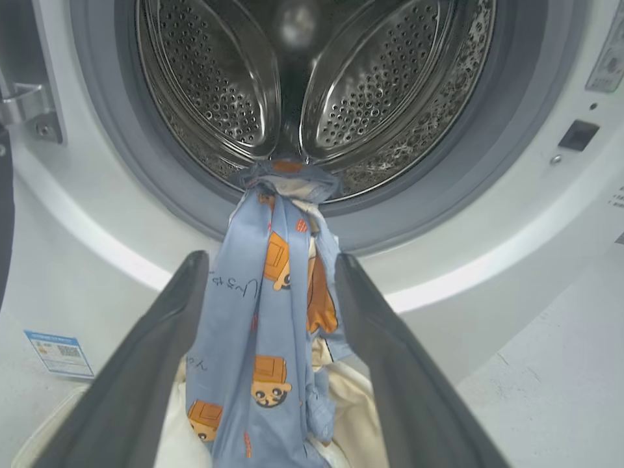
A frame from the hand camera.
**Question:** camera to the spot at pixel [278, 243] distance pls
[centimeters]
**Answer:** I'd say 30.5 centimetres.

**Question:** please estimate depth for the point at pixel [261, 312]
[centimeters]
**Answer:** Roughly 29.8 centimetres from the viewpoint.

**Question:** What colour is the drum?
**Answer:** Silver.

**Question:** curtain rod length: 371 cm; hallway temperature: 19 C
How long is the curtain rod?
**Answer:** The curtain rod is 371 cm long.

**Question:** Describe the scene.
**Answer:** A front-loading washing machine stands open, showing its perforated metal drum. A patterned cloth with cartoon faces hangs out of the opening onto pale material below. Two dark gripper fingers reach in from the bottom of the view.

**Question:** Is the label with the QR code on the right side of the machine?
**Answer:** No, the label with the QR code is at the lower left.

